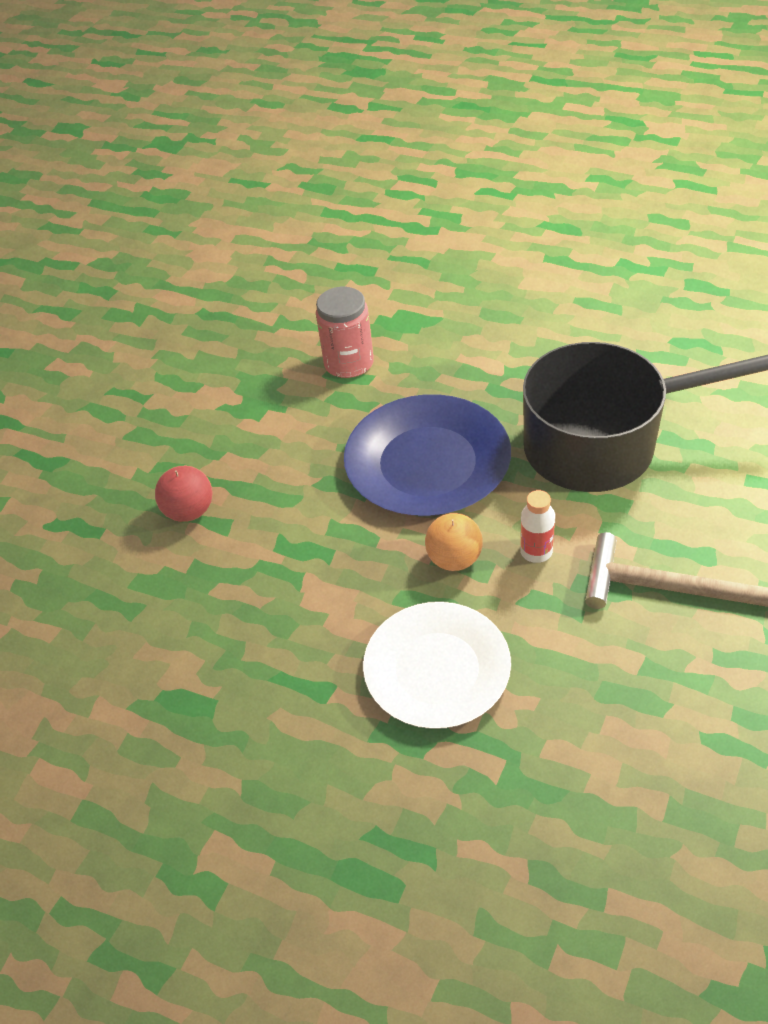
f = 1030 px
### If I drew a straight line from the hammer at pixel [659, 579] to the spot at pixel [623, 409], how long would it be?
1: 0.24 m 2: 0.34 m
2

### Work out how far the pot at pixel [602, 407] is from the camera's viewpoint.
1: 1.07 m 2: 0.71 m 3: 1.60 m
3

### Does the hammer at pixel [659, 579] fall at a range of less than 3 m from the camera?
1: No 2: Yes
2

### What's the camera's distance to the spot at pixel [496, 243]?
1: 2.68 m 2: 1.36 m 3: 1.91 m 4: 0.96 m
3

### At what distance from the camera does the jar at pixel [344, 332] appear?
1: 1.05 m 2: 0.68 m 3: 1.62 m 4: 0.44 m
3

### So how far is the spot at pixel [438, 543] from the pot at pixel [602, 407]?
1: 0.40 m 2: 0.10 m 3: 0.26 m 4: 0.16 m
1

